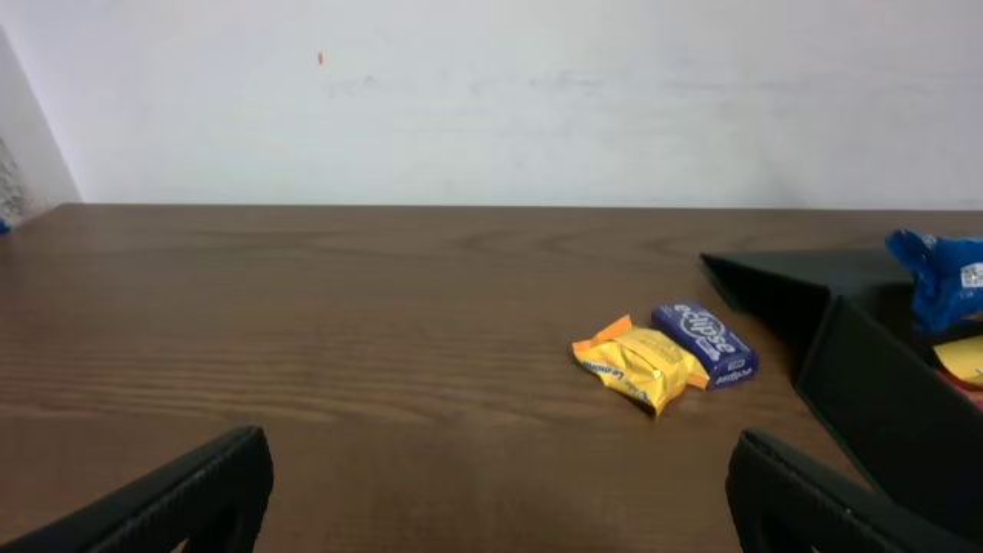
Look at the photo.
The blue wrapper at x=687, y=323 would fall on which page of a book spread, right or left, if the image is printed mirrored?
Left
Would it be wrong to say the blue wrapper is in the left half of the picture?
Yes
